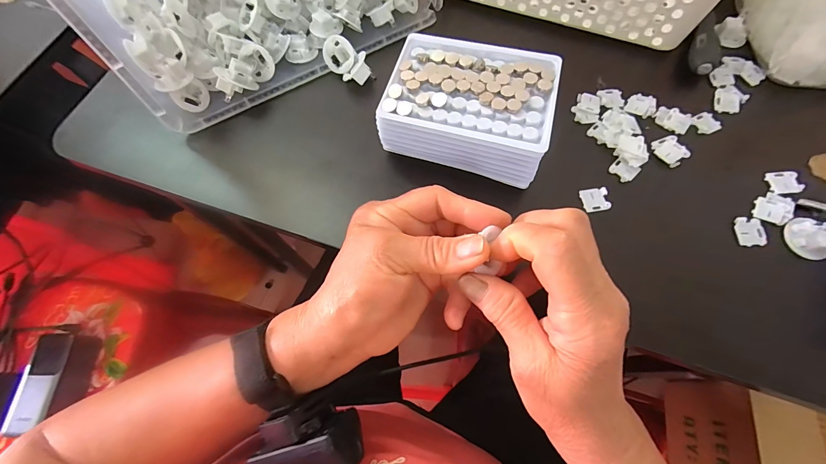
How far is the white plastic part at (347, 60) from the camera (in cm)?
34.1
